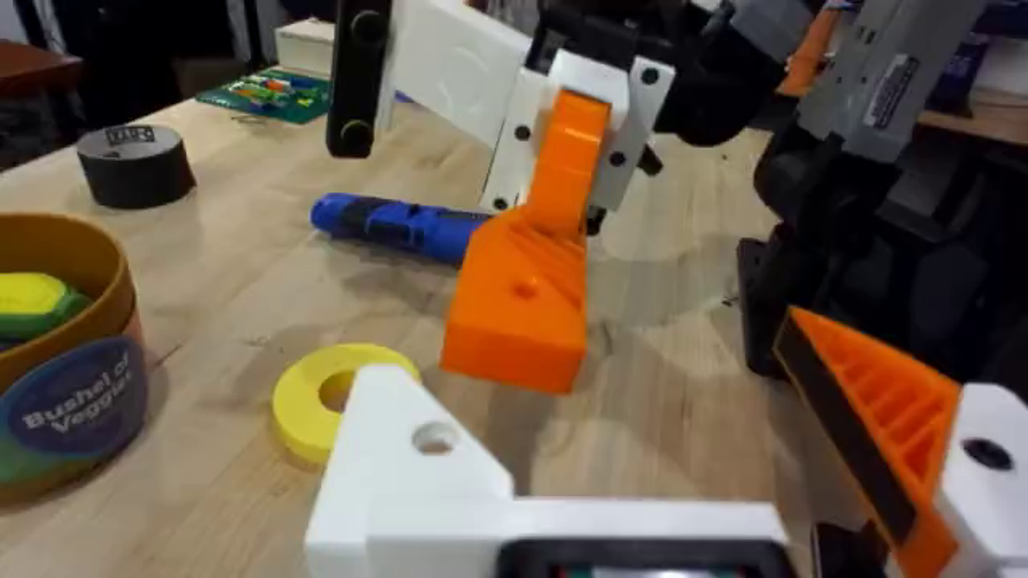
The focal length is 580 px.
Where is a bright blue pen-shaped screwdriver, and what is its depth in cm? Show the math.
Location: (394, 222)
Edges: (395, 249), (401, 202)
Apparent span = √((401 - 395)² + (249 - 202)²) = 47 px
Physical span ≈ 4.1 cm
Distance from the camera = focal length · physical span / apparent span = 580 · 4.1 / 47 = 50.6 cm
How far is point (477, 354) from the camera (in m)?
0.16
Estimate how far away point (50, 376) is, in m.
0.26
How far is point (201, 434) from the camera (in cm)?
33.9
